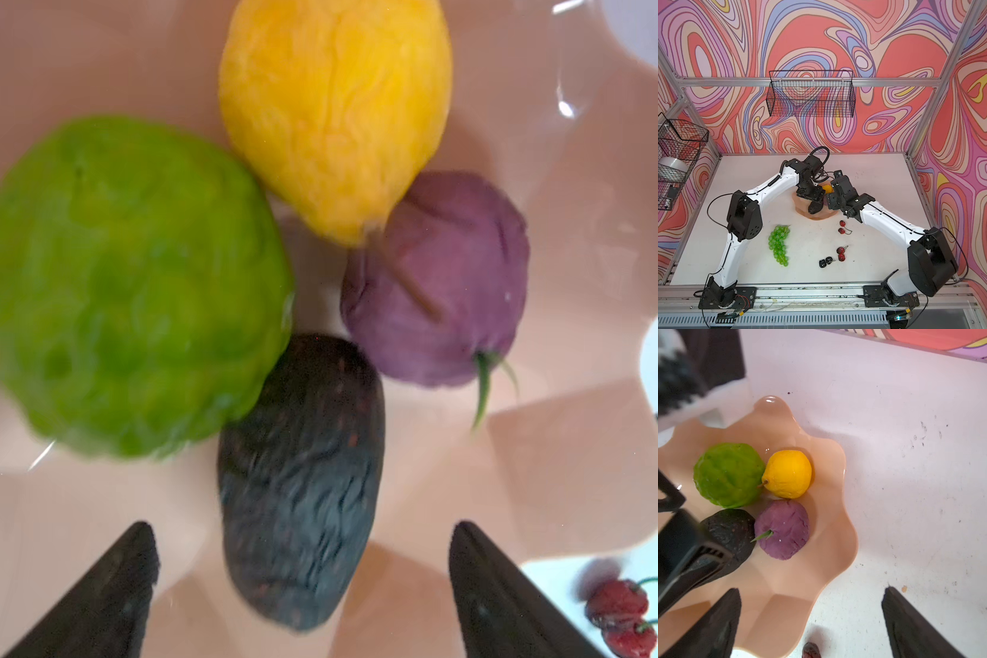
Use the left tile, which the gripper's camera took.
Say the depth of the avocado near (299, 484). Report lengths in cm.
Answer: approximately 10.9 cm
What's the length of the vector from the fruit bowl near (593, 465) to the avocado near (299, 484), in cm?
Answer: approximately 10.1 cm
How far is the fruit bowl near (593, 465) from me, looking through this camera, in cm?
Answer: approximately 13.3 cm
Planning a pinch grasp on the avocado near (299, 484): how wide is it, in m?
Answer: approximately 0.047 m
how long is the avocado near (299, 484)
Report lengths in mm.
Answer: approximately 84 mm
